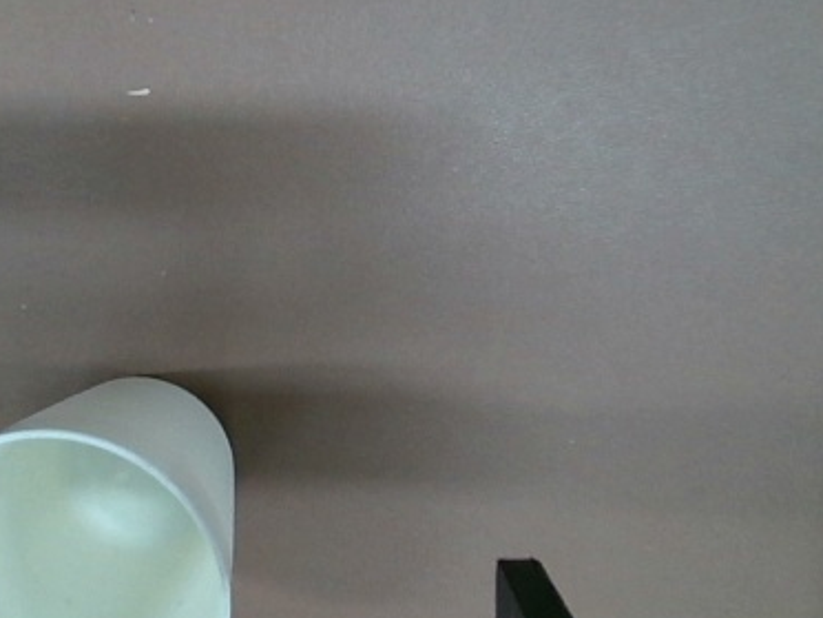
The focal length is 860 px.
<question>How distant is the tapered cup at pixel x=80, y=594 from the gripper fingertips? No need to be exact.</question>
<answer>roughly 0.09 m</answer>
